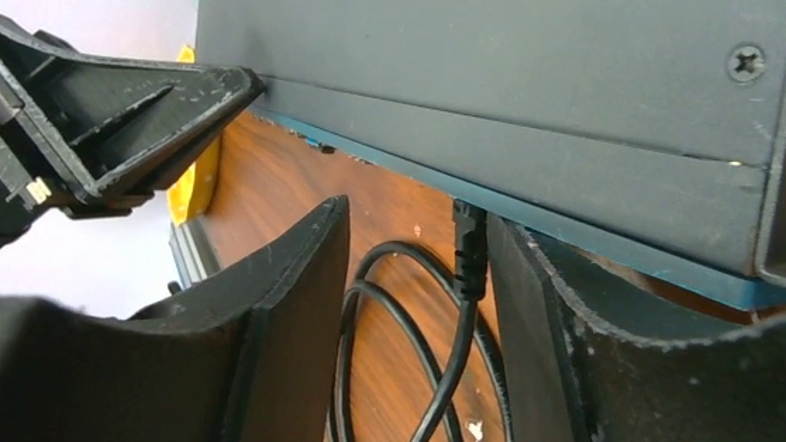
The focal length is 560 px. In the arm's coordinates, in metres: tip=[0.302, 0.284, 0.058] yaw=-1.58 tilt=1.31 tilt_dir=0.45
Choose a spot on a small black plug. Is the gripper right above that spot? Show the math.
Small black plug: at (468, 242)
Where the gripper would land: (453, 208)
Offset right in the image ≈ 0.005 m
Offset up in the image ≈ -0.010 m
Image right, in the arm's axes = (cos(yaw), sin(yaw)) = (cos(-1.58), sin(-1.58)) = (-0.009, -1.000)
Image up, in the arm's axes = (-sin(yaw), cos(yaw)) = (1.000, -0.009)
Move = offset right × image right + offset up × image up = 0.005 × (-0.009, -1.000) + (-0.010) × (1.000, -0.009) = (-0.010, -0.005) m
New position = tip + move = (0.302, 0.284) + (-0.010, -0.005) = (0.292, 0.279) m
Length of the move = √((-0.010)² + (-0.005)²) = 0.011 m
Lined up (within 0.02 m)? 0.011 < 0.02, so yes
